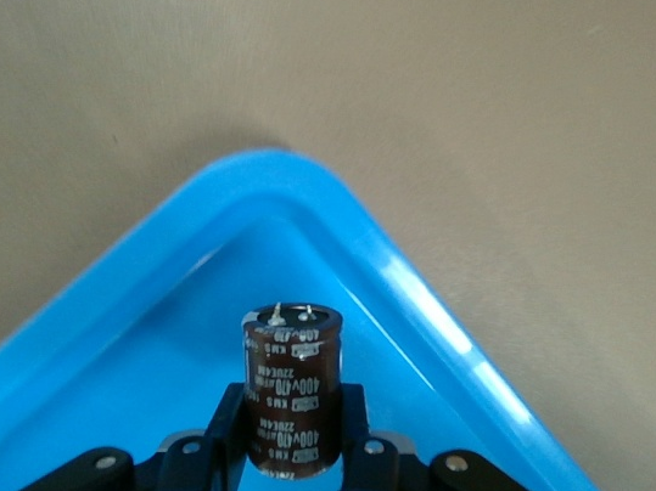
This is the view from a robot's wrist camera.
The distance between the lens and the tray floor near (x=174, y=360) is 19.3 cm.
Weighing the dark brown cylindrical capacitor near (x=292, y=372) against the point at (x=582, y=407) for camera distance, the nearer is the dark brown cylindrical capacitor near (x=292, y=372).
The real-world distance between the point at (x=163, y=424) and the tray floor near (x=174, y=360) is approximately 2.9 cm.
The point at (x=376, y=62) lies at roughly 18.7 cm from the camera.
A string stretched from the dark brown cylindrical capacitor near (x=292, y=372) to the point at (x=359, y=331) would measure 6.8 cm.
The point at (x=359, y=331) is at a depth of 19.8 cm.
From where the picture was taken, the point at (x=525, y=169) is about 19.7 cm away.
